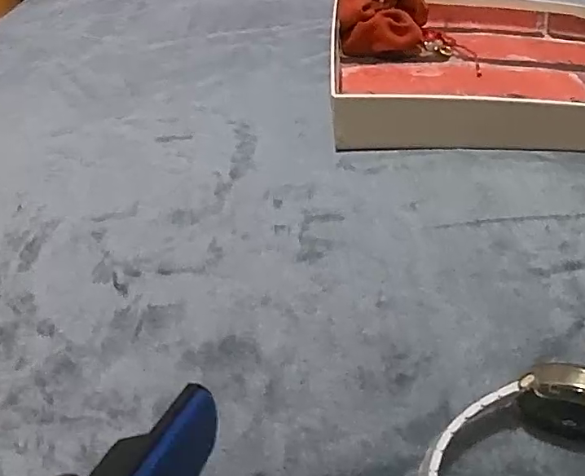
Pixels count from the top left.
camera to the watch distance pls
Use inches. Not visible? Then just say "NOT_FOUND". 5.7 inches, roughly.
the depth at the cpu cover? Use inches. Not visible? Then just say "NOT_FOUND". NOT_FOUND
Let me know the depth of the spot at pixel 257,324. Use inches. About 8.0 inches.
